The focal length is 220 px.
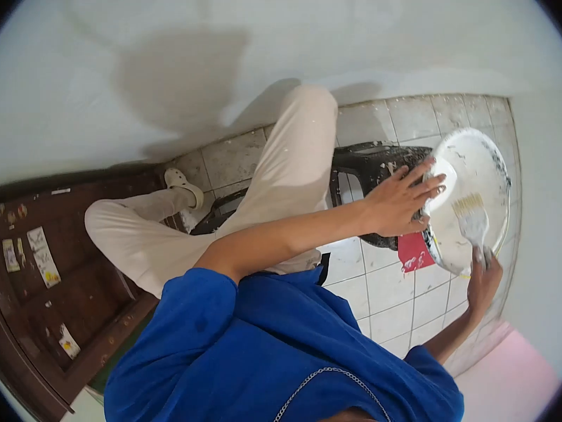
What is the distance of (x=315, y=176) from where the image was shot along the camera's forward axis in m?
0.376

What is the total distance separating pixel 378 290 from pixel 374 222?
968 mm

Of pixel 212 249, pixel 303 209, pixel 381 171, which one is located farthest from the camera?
pixel 381 171

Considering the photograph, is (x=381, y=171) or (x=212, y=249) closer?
(x=212, y=249)

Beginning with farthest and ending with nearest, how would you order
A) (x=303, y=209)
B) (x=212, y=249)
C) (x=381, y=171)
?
(x=381, y=171)
(x=303, y=209)
(x=212, y=249)

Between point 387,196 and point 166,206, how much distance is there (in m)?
0.677

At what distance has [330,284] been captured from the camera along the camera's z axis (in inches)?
42.75

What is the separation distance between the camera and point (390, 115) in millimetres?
888

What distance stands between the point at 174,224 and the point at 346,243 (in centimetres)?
84.3

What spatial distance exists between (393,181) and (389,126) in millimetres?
768

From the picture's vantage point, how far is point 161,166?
0.911m

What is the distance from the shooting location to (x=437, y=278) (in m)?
1.060

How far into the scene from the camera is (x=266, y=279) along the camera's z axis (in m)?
0.371

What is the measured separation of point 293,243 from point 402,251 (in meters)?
0.393

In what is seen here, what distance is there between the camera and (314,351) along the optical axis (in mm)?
201

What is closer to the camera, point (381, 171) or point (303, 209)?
point (303, 209)

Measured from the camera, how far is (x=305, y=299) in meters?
0.335

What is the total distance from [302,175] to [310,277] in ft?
0.690

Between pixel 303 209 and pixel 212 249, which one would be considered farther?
pixel 303 209

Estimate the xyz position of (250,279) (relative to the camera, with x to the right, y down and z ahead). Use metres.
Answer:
(-0.053, 0.118, 0.356)

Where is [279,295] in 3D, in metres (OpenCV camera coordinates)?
(-0.003, 0.138, 0.337)

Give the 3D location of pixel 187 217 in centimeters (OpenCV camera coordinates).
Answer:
(-48.1, 3.6, 104.1)

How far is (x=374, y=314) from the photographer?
1.103m
